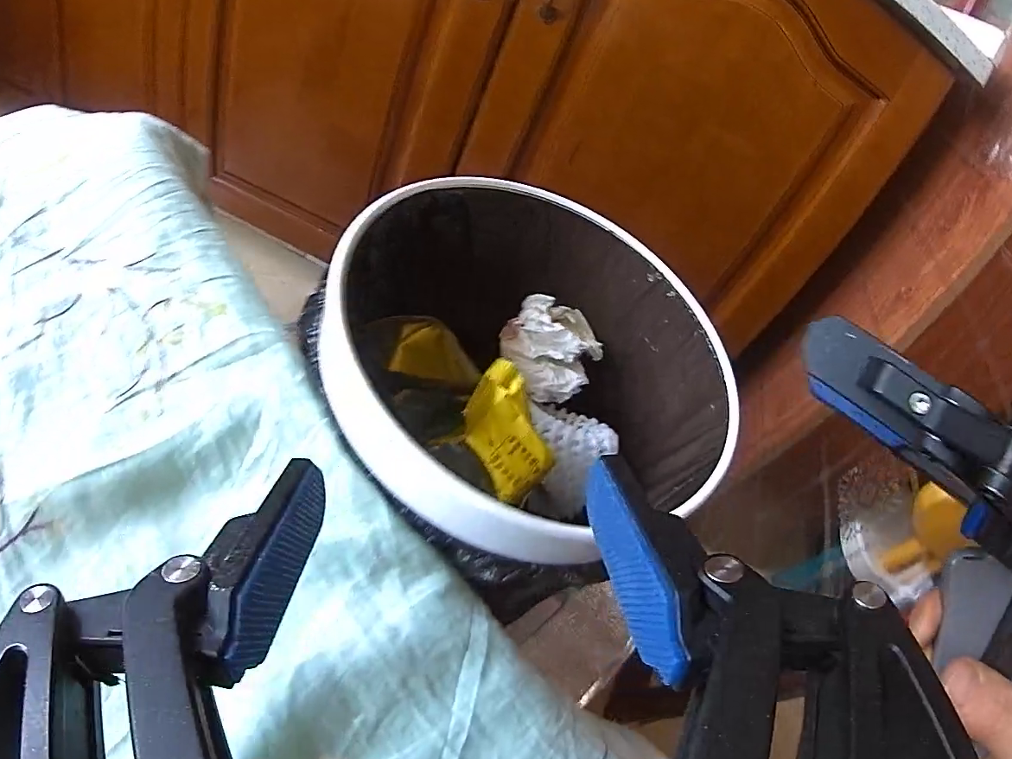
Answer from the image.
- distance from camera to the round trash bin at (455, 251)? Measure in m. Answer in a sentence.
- From where the picture was taken, the round trash bin at (455, 251) is about 0.297 metres away.
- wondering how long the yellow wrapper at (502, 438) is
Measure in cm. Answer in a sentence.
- Along its longest axis, the yellow wrapper at (502, 438) measures 5.1 centimetres.
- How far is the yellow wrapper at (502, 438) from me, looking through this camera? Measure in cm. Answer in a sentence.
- The yellow wrapper at (502, 438) has a depth from the camera of 21.3 centimetres.
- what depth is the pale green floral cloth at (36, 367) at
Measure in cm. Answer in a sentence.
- Measured from the camera, the pale green floral cloth at (36, 367) is 17.0 centimetres away.
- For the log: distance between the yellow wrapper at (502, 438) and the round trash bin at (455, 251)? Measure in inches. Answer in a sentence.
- A string stretched from the yellow wrapper at (502, 438) to the round trash bin at (455, 251) would measure 4.8 inches.
